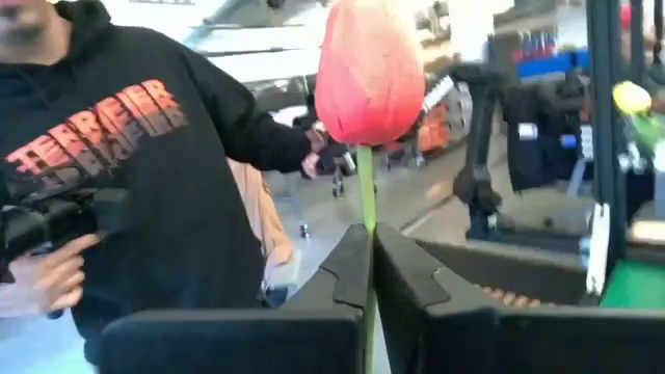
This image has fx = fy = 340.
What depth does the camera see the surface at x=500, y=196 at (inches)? 31.3 in
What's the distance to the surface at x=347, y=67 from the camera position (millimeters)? 92 mm
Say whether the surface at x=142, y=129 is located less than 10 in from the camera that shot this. no
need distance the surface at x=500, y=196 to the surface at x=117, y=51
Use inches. 31.7 in
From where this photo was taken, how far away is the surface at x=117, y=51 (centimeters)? 48.3 cm
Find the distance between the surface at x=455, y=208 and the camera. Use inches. 127.5 in
